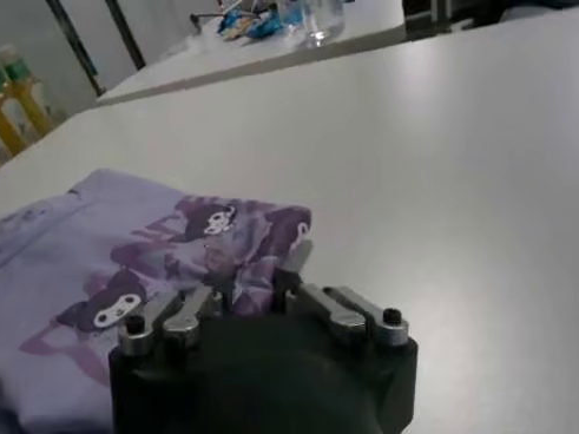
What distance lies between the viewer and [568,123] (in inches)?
11.26

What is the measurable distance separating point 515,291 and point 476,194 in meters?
0.079

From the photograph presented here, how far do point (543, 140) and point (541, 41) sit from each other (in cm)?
19.4

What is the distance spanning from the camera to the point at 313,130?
0.371m

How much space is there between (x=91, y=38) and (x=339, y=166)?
1871 millimetres

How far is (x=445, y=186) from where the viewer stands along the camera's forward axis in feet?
0.859

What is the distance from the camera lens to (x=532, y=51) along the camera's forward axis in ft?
1.289

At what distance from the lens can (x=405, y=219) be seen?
0.246m

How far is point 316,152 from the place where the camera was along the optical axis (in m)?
0.337

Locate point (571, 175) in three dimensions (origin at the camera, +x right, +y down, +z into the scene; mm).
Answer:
(169, -25, 244)

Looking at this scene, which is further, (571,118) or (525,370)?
(571,118)

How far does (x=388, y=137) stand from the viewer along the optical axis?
329 mm

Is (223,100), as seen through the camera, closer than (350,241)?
No

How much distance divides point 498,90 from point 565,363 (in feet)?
0.858

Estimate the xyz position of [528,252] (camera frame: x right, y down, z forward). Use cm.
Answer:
(12.1, 1.8, 20.5)

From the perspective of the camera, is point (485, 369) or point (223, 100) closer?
point (485, 369)

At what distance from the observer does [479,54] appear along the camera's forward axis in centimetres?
41.7

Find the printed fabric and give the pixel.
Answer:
(131, 271)
